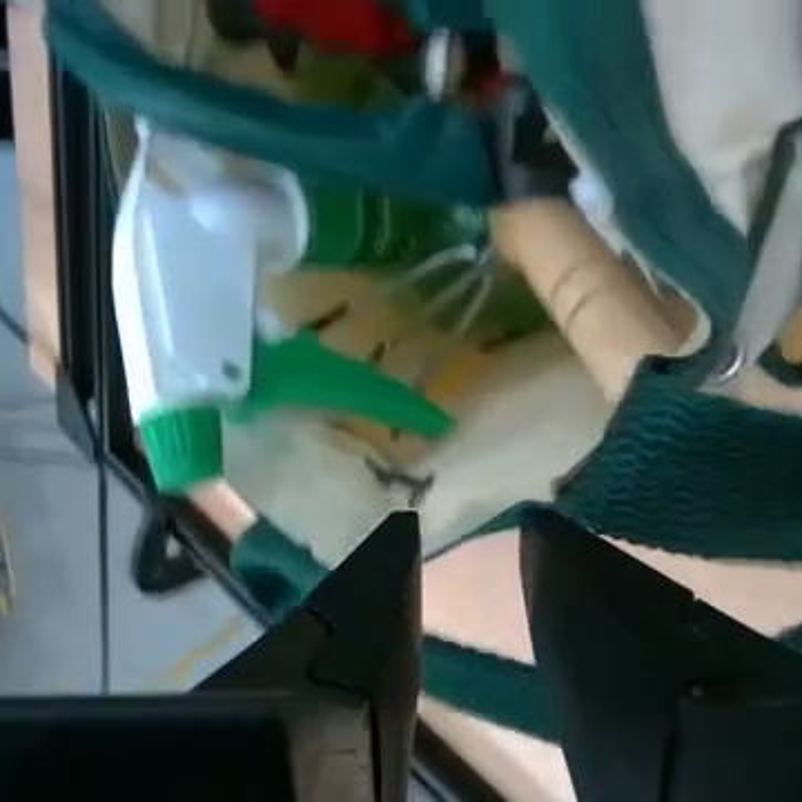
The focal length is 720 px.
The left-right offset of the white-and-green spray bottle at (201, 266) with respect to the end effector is 0.049 m to the left.
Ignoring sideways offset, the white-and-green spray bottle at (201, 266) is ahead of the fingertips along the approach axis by 0.047 m.
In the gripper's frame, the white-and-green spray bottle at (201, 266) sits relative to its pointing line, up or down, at 0.033 m up.
